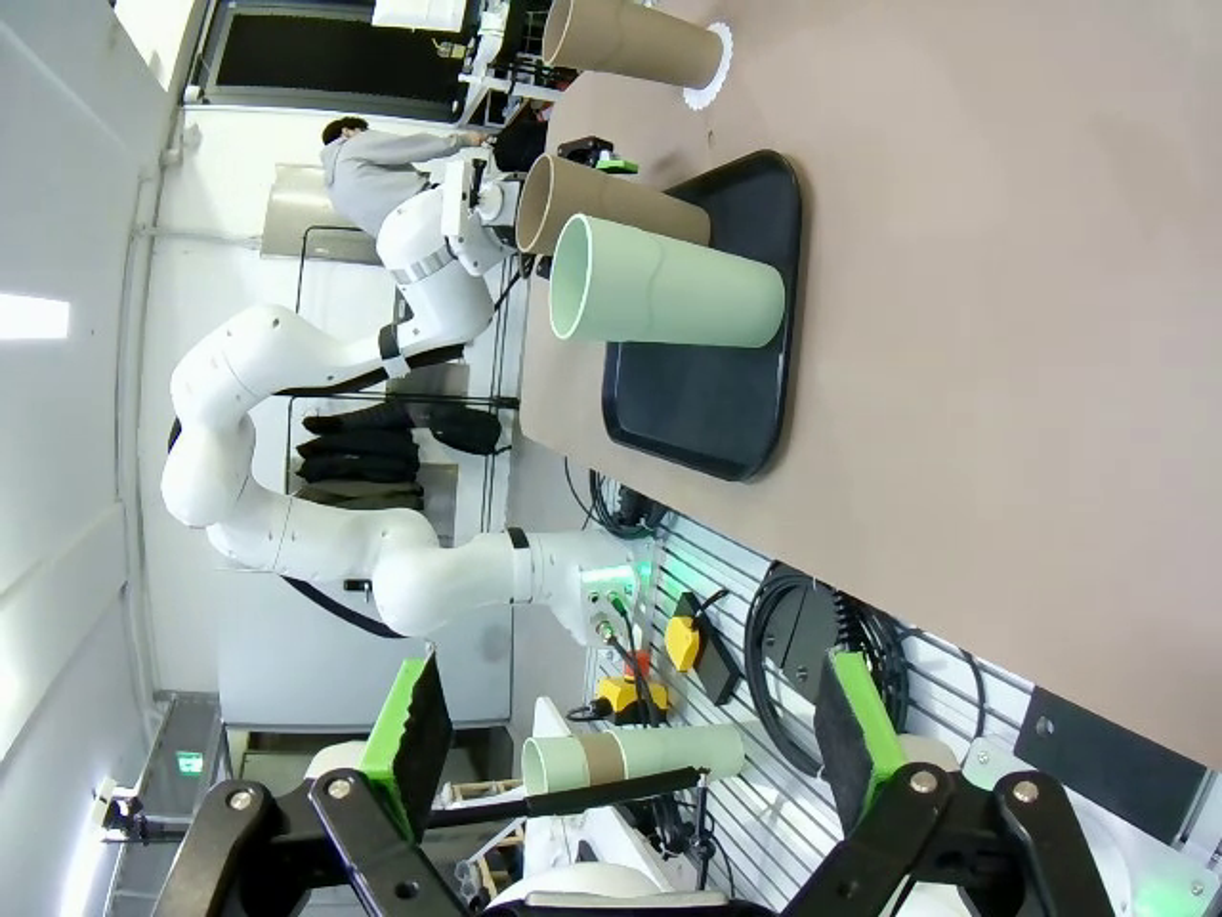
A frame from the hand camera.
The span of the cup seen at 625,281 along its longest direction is 0.17 m.
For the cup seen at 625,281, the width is 0.07 m.
